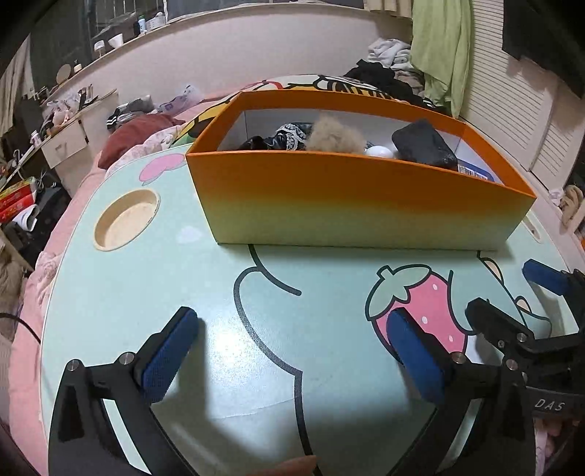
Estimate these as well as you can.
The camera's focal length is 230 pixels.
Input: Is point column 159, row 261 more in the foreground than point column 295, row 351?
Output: No
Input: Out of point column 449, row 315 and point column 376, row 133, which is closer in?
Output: point column 449, row 315
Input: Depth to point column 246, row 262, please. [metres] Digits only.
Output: 0.138
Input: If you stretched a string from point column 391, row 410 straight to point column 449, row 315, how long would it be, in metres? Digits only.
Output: 0.069
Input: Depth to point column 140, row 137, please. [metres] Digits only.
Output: 0.623
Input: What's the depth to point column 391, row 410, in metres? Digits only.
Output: 0.081
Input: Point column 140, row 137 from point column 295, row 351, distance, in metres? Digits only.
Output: 0.887
